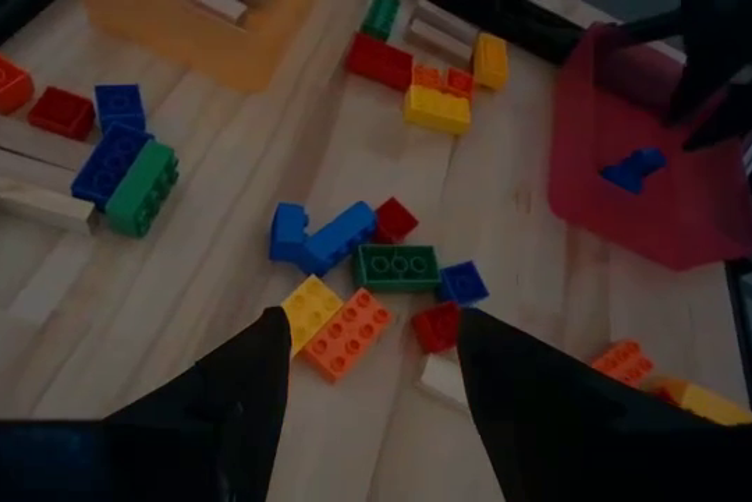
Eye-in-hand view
Prompt: If the yellow block near (312,304) were nudged slightly to the right from the camera's view, would the yellow block near (312,304) and the small blue plastic brick near (464,290) end up closer together or further apart?
Response: closer together

Prompt: If a detector's box for the small blue plastic brick near (464,290) landed squarely on the yellow block near (312,304), is the box displaced to the right or left of where it belongs?
Response: left

